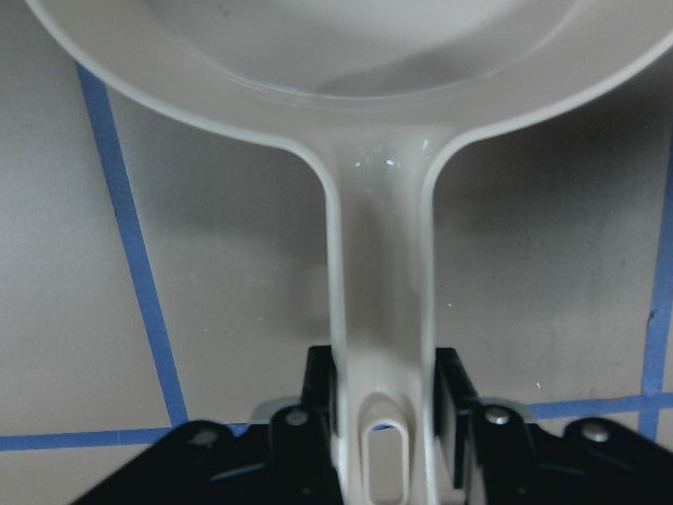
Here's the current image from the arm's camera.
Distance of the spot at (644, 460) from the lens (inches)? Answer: 3.6 in
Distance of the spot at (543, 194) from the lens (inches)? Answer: 8.5 in
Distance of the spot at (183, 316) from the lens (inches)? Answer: 9.6 in
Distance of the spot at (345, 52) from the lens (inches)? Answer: 7.6 in
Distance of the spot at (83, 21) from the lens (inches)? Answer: 6.1 in
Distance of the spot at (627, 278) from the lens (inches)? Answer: 9.0 in
